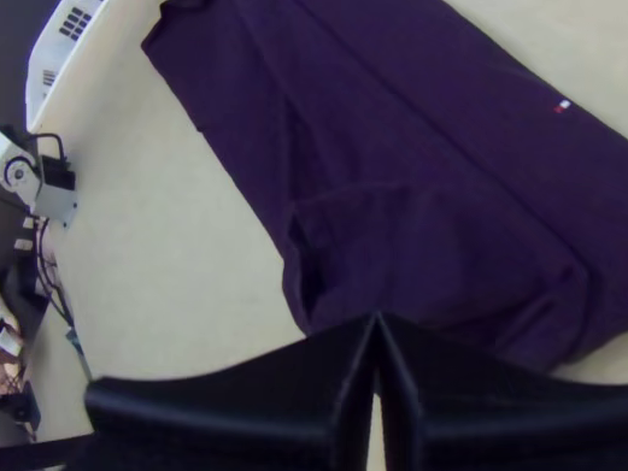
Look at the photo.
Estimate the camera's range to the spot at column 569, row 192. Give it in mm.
It's roughly 184mm from the lens.

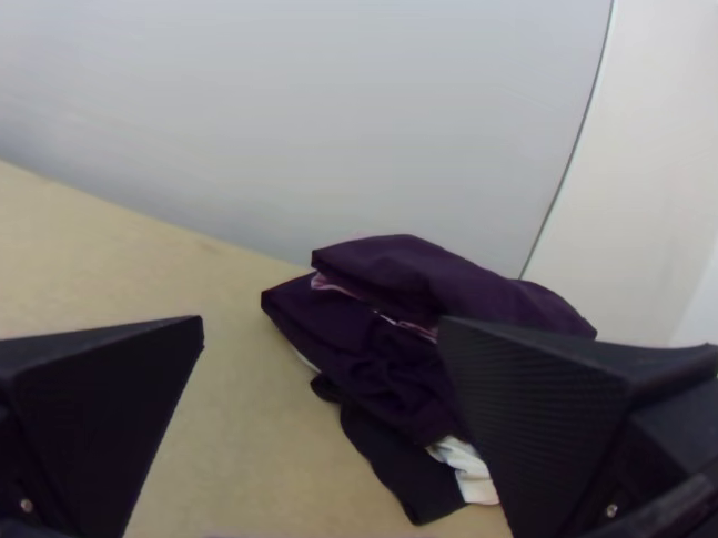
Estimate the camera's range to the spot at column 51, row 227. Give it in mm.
It's roughly 343mm from the lens.

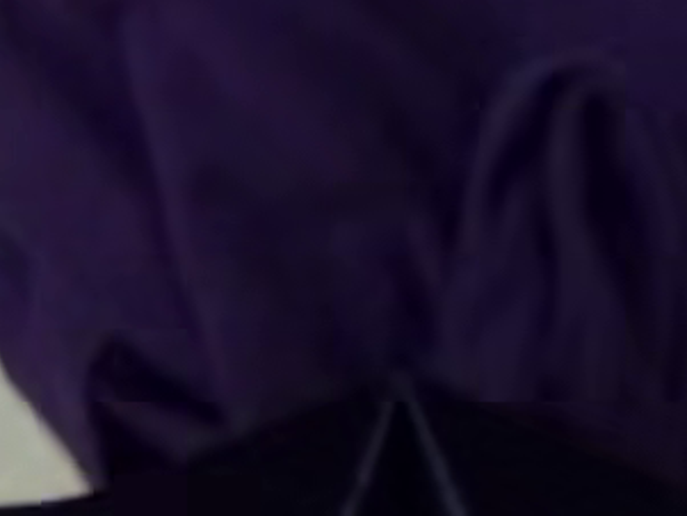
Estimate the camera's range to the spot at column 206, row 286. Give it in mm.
It's roughly 144mm from the lens.

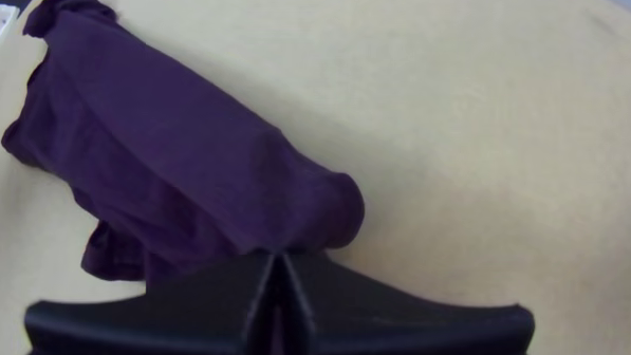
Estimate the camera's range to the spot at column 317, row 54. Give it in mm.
It's roughly 275mm from the lens.

